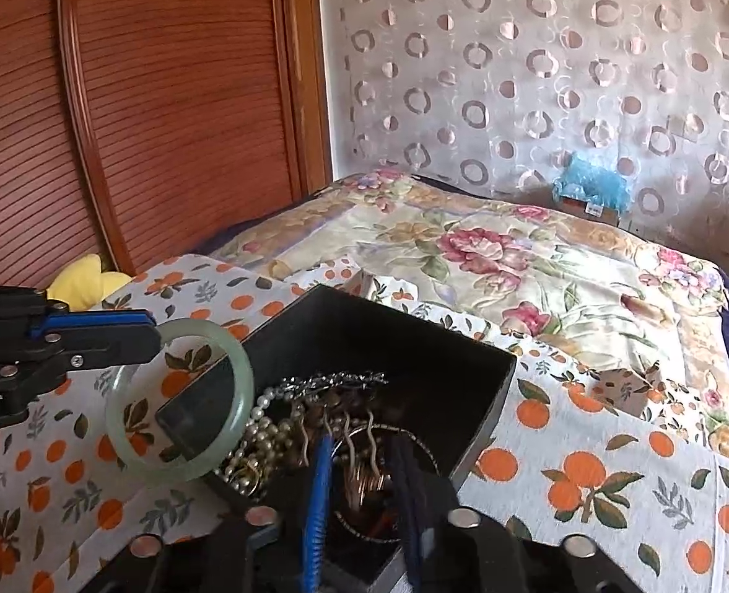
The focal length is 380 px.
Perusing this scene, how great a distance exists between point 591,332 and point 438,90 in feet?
5.17

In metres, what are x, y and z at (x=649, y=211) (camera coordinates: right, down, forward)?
(1.369, -0.467, 1.445)

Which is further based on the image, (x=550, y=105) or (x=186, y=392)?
(x=550, y=105)

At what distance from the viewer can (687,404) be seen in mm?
495

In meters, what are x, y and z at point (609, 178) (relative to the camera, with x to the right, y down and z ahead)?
(1.157, -0.609, 1.497)

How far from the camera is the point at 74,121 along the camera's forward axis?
59.6cm

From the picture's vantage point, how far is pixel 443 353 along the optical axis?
0.629ft

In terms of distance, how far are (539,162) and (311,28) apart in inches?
55.59

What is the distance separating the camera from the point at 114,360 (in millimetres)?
131

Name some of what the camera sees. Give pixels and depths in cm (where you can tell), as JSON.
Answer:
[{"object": "bangle", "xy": [240, 390]}, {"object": "box", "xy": [376, 329], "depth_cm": 21.4}]

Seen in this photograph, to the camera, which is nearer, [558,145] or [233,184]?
[233,184]

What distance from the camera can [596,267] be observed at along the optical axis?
90.3cm

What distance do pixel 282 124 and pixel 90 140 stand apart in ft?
2.20

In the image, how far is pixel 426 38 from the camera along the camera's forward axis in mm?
1625

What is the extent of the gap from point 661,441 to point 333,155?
2341mm

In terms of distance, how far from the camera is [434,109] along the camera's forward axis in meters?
1.82

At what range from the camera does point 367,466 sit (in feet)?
0.53

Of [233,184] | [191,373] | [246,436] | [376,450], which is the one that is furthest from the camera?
[233,184]
